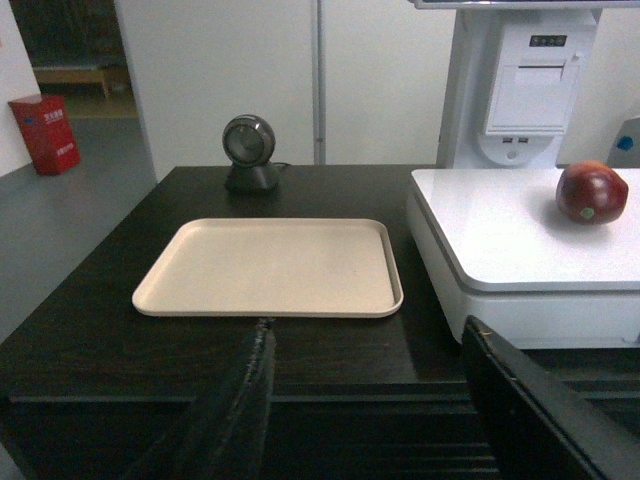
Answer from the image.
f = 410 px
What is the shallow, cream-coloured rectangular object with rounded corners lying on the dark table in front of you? A tray
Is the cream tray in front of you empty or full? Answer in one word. Empty
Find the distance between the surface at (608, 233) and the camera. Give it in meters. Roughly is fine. Approx. 0.41 meters
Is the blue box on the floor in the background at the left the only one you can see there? That box is red, not blue.
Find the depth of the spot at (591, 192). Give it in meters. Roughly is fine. Approx. 0.39 meters
